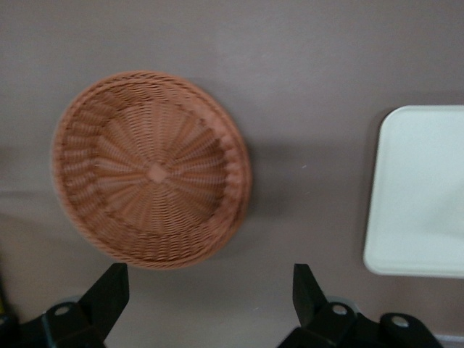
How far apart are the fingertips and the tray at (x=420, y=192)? 0.395 meters.
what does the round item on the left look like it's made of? It looks like woven wicker or a similar material.
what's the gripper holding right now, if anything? nothing
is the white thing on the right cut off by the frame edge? yes, on its right side
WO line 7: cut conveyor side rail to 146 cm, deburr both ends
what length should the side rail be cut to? 146 cm
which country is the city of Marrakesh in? Morocco
